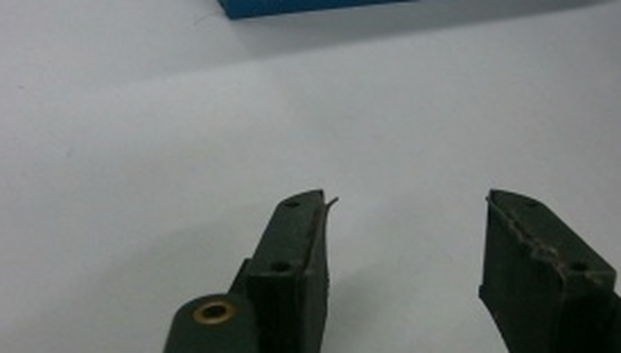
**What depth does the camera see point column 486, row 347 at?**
12.9 centimeters

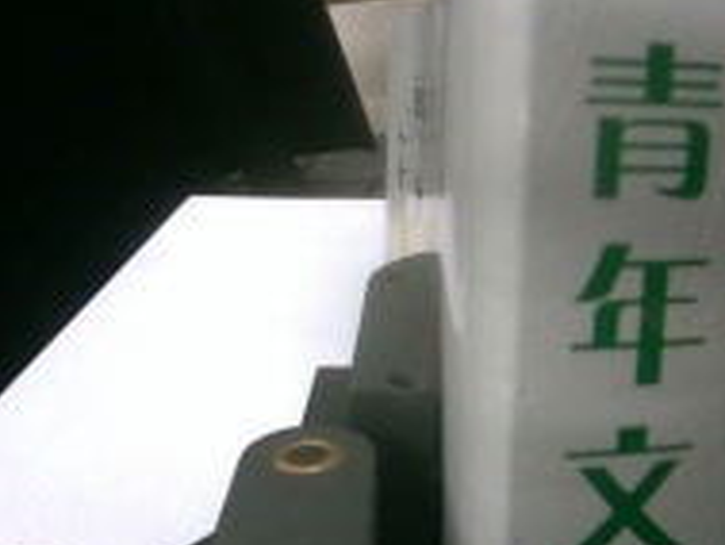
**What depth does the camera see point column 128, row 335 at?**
59.4 centimeters

